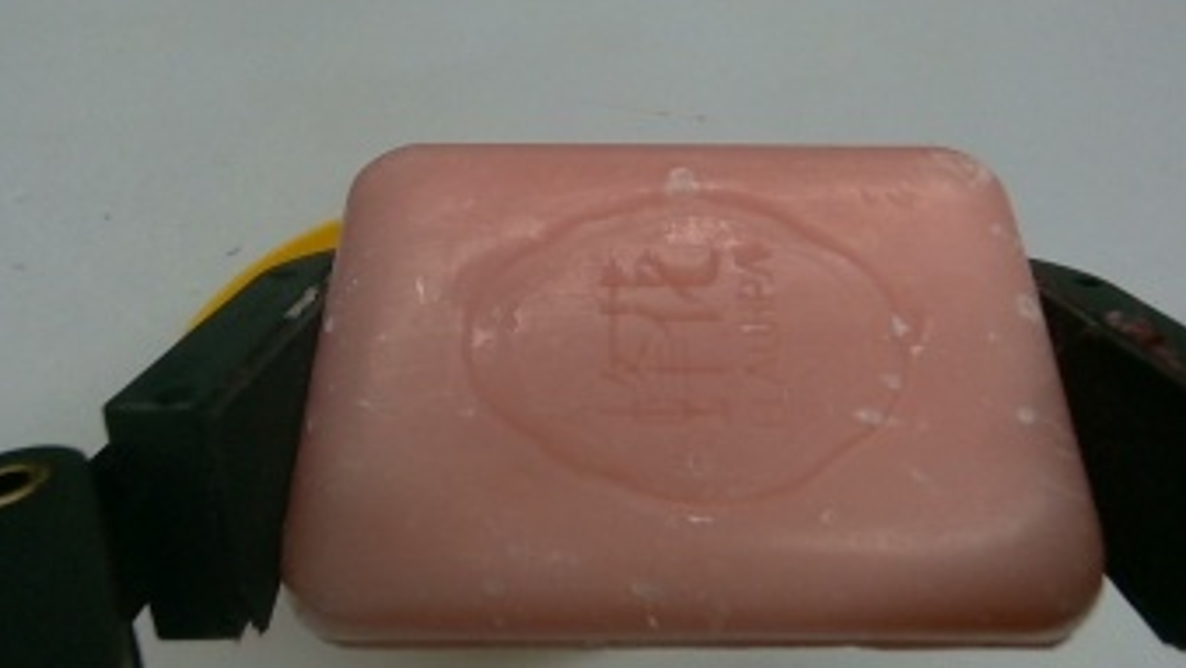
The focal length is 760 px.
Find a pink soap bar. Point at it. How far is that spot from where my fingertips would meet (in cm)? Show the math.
Where the fingertips would meet: pixel (659, 299), depth ≈ 11.4 cm
Pink soap bar: pixel (690, 414), depth ≈ 7.2 cm
Ahead = object depth - fingertip depth = 7.2 - 11.4 = -4.2 cm
Right of the fingertips ≈ -0.1 cm
Down from the fingertips ≈ 0.8 cm
Distance = √(ahead² + right² + down²) = √((-4.2)² + (-0.1)² + 0.8²) = 4.3 cm
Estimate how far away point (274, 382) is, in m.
0.072
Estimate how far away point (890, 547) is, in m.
0.067
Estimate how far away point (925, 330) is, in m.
0.077
